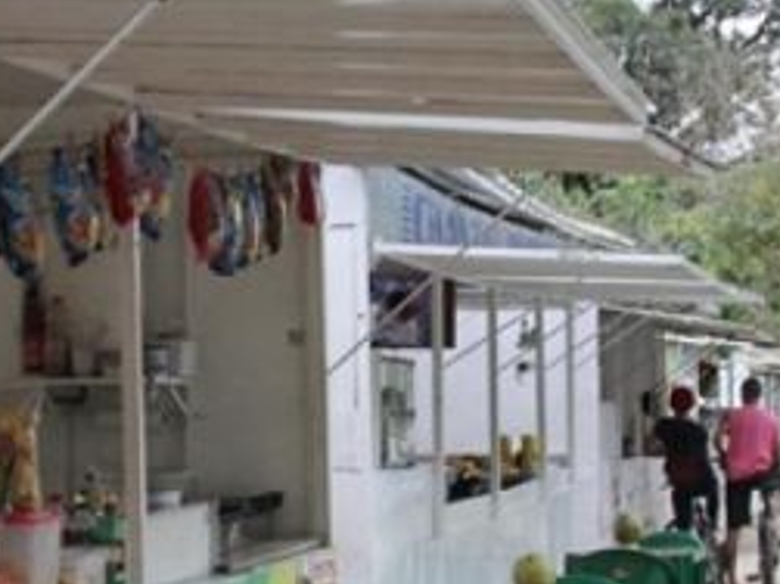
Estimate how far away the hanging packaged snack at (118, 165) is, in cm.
597.7
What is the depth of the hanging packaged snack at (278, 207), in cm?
737.1
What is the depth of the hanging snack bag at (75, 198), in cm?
592.6
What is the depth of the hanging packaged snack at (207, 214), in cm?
679.7
